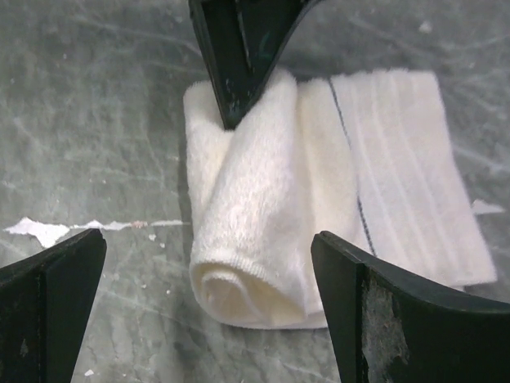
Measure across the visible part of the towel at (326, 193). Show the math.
Real span ~ 17.1 cm
Edges: (192, 216), (457, 172)
Span in pixels = sqrt((457 - 192)**2 + (216 - 172)**2) = 269 px
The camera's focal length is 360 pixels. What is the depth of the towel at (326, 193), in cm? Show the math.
Distance = focal length * real span / span in pixels = 360 * 17.1 / 269 = 22.9 cm
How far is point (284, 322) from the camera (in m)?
0.171
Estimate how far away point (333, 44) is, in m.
0.304
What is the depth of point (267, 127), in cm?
19.7
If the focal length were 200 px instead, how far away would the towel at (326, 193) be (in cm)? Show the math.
Distance = focal length * real span / span in pixels = 200 * 17.1 / 269 = 12.7 cm
